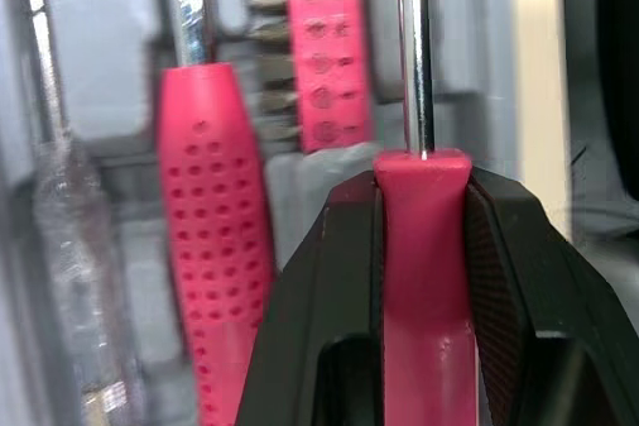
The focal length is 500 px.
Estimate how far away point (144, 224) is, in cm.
11.3
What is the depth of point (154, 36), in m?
0.108
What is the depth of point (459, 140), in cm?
12.4
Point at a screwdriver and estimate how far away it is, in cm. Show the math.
Position in the image: (211, 171)
Opposite edges: (158, 142), (251, 130)
Span in the image = √((251 - 158)² + (142 - 130)²) = 94 px
True span ≈ 2.0 cm
Distance = focal length × true span / span in the image = 500 × 2.0 / 94 = 10.6 cm
